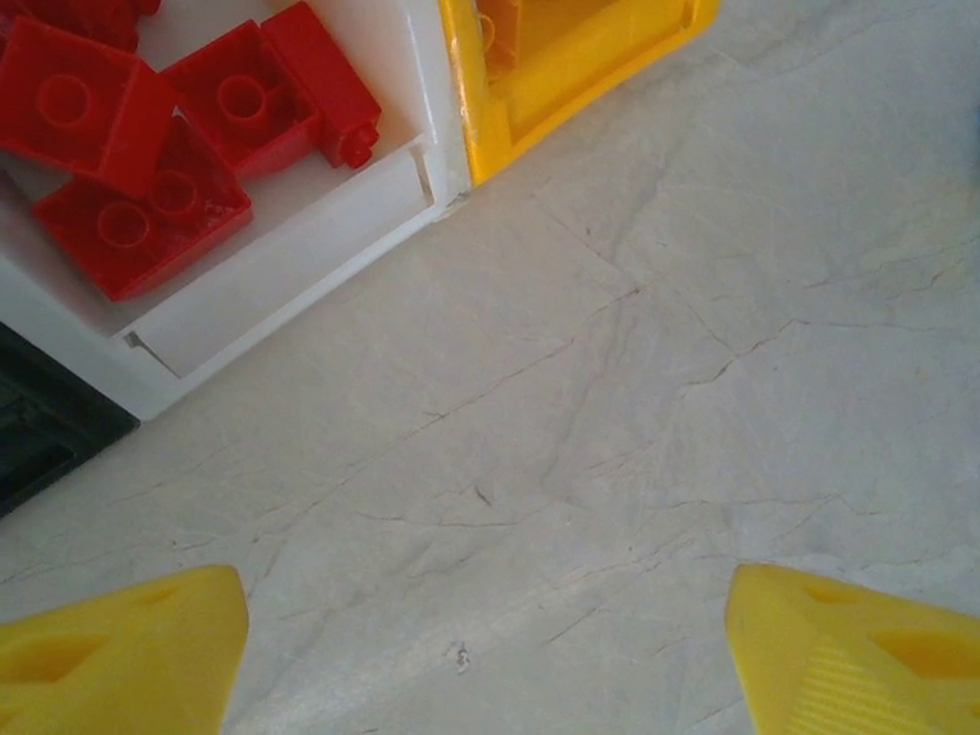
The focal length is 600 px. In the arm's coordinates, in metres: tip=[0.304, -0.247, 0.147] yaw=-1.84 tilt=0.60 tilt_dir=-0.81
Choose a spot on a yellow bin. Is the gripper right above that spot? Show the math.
Yellow bin: pixel (611, 60)
Spot straight below the gripper: (363, 487)
Offset right in the picture ≈ 0.076 m
Offset up in the picture ≈ 0.145 m
Picture right, in the arm's axes = (cos(yaw), sin(yaw)) = (cos(-1.84), sin(-1.84)) = (-0.266, -0.964)
Picture up, in the arm's axes = (-sin(yaw), cos(yaw)) = (0.964, -0.266)
Move = offset right × picture right + offset up × picture up = 0.076 × (-0.266, -0.964) + 0.145 × (0.964, -0.266) = (0.120, -0.112) m
New position = tip + move = (0.304, -0.247) + (0.120, -0.112) = (0.424, -0.359) m
Length of the move = √(0.120² + (-0.112)²) = 0.164 m
Lined up (within 0.02 m)? 0.164 ≥ 0.02, so no
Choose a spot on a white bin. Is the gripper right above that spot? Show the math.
White bin: pixel (291, 259)
Spot straight below the gripper: (363, 487)
Offset right in the picture ≈ -0.026 m
Offset up in the picture ≈ 0.069 m
Picture right, in the arm's axes = (cos(yaw), sin(yaw)) = (cos(-1.84), sin(-1.84)) = (-0.266, -0.964)
Picture up, in the arm's axes = (-sin(yaw), cos(yaw)) = (0.964, -0.266)
Move = offset right × picture right + offset up × picture up = -0.026 × (-0.266, -0.964) + 0.069 × (0.964, -0.266) = (0.073, 0.007) m
New position = tip + move = (0.304, -0.247) + (0.073, 0.007) = (0.377, -0.240) m
Length of the move = √(0.073² + 0.007²) = 0.073 m
Lined up (within 0.02 m)? 0.073 ≥ 0.02, so no
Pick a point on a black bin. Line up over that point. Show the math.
Black bin: pixel (39, 429)
Spot straight below the gripper: (363, 487)
Offset right in the picture ≈ -0.086 m
Offset up in the picture ≈ 0.024 m
Picture right, in the arm's axes = (cos(yaw), sin(yaw)) = (cos(-1.84), sin(-1.84)) = (-0.266, -0.964)
Picture up, in the arm's axes = (-sin(yaw), cos(yaw)) = (0.964, -0.266)
Move = offset right × picture right + offset up × picture up = -0.086 × (-0.266, -0.964) + 0.024 × (0.964, -0.266) = (0.046, 0.077) m
New position = tip + move = (0.304, -0.247) + (0.046, 0.077) = (0.350, -0.170) m
Length of the move = √(0.046² + 0.077²) = 0.090 m
Already lined up (within 0.02 m)? 0.090 ≥ 0.02, so no
